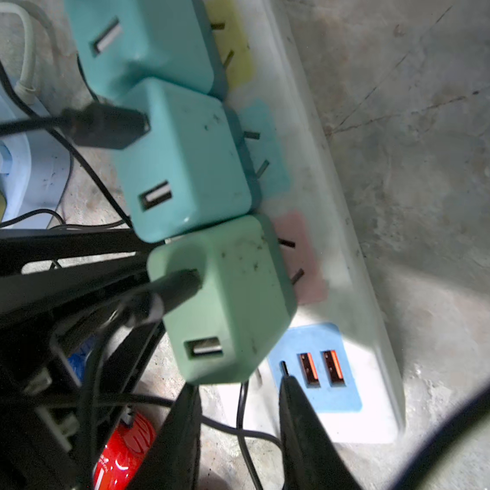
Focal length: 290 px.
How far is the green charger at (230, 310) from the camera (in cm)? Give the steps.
Actual size ≈ 4.0 cm
Edge pixels: (203, 230), (251, 373)
Size in pixels = √((251 - 203)² + (373 - 230)²) = 151 px
Distance = focal length × actual size / size in pixels = 290 × 4.0 / 151 = 7.7 cm
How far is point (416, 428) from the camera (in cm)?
13.2
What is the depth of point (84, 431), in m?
0.066
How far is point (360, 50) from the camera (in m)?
0.120
